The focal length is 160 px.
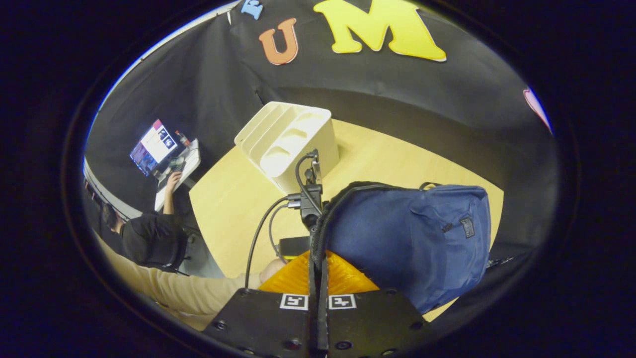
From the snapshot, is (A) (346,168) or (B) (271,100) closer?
(A) (346,168)

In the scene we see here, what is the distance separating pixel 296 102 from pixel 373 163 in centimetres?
53.1

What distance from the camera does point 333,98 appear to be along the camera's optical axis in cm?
55.4

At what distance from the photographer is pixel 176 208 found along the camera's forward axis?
1287mm

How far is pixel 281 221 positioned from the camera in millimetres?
475

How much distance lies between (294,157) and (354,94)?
0.372 metres

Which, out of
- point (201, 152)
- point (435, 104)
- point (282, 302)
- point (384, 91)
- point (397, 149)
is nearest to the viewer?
point (282, 302)

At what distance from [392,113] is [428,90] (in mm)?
170

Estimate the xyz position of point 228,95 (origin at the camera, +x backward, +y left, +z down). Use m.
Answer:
(-0.740, 0.543, -0.709)

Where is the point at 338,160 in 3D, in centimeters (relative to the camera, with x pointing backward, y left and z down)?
(-50.6, -7.5, -12.4)

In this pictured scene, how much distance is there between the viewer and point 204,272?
108.7 centimetres

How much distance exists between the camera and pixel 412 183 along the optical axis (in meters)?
0.400

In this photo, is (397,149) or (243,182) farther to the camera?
(243,182)

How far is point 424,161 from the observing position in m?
0.420

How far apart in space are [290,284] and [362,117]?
25.10 inches

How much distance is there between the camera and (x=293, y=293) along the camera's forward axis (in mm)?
76

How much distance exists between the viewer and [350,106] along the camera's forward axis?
0.535 meters

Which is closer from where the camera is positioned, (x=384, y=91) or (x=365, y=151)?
(x=384, y=91)

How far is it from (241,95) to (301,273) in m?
1.080

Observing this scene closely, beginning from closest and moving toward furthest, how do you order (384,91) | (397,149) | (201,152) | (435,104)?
(435,104)
(384,91)
(397,149)
(201,152)

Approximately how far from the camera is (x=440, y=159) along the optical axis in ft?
1.316

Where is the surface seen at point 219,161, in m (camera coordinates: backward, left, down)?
(-0.813, 0.553, -0.215)

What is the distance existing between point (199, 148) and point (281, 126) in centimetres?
111.1
